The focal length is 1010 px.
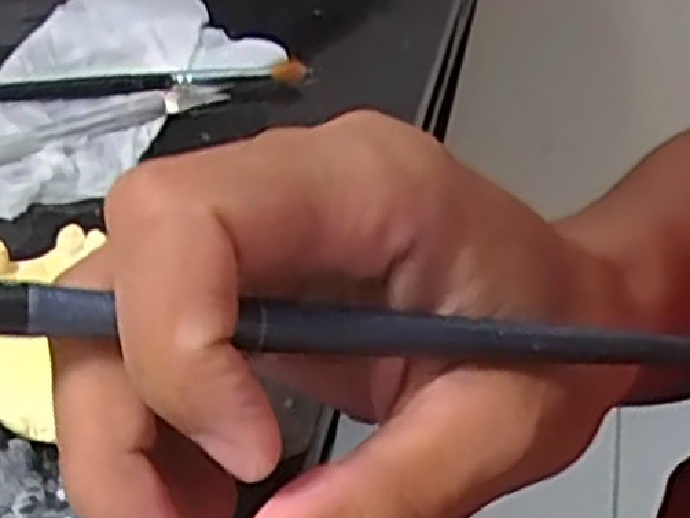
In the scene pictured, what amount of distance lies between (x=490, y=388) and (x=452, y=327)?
0.012m

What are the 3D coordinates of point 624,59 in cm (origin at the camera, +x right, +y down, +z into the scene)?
(25.5, -18.2, 103.2)

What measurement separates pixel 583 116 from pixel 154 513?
920 millimetres

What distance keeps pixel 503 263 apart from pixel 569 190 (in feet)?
2.905

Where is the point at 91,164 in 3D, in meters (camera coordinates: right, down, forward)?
(-0.085, -0.032, 0.334)

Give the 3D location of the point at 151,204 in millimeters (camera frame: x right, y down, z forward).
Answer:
(-27, -8, 141)

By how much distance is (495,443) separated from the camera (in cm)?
17.0

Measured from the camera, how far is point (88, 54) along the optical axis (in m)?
0.387

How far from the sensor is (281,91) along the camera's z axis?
1.293 ft

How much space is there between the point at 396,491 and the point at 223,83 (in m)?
0.251

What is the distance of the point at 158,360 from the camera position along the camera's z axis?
0.455 feet

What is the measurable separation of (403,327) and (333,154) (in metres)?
0.032

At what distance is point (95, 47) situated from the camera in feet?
1.281

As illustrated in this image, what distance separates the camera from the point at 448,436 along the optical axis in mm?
168

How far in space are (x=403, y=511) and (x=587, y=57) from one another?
2.924 ft

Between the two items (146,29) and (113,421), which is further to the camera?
(146,29)

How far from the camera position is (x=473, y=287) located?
177 mm

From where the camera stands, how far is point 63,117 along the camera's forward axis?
349 mm

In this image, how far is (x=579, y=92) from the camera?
1.005m

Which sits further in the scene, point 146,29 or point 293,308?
point 146,29
